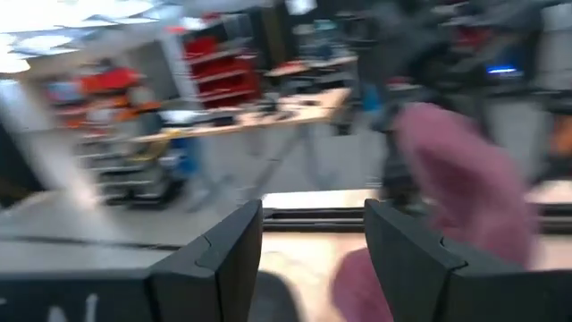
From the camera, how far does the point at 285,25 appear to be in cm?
479.0

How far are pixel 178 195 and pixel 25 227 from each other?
1.939 metres

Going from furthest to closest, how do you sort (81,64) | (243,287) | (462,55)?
(81,64) > (462,55) > (243,287)

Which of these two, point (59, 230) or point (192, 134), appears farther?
point (59, 230)

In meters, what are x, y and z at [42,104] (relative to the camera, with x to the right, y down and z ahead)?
(-3.935, -0.953, 4.577)

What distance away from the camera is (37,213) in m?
3.739

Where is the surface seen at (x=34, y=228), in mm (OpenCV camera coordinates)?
(-2959, 754, 3334)

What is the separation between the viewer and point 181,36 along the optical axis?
5.021 m

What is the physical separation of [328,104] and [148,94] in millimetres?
1889

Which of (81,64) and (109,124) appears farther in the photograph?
(81,64)

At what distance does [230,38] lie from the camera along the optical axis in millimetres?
4979

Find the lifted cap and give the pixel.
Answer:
(457, 178)

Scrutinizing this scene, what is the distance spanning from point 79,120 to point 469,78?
343.9 centimetres

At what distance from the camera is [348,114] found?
223.0 centimetres

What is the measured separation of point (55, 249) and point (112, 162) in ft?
3.233

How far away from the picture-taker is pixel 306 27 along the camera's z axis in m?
4.737

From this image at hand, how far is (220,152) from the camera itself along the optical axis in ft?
13.574

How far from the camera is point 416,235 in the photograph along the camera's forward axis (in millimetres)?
74
